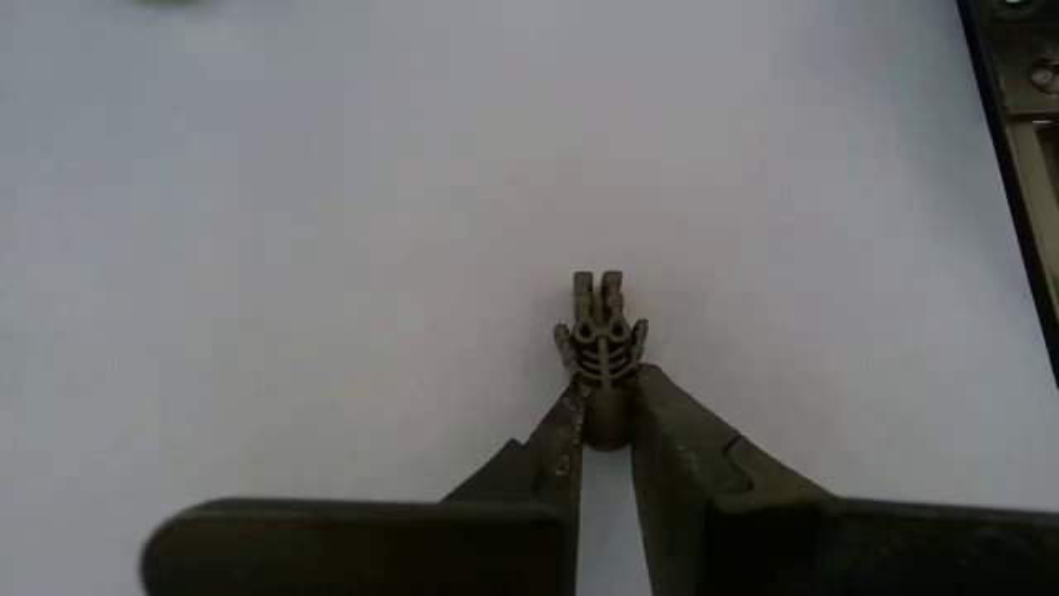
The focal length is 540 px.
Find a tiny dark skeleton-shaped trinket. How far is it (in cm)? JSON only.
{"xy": [601, 348], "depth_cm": 10.2}
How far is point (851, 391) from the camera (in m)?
0.11
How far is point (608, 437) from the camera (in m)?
0.10
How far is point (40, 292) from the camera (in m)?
0.12
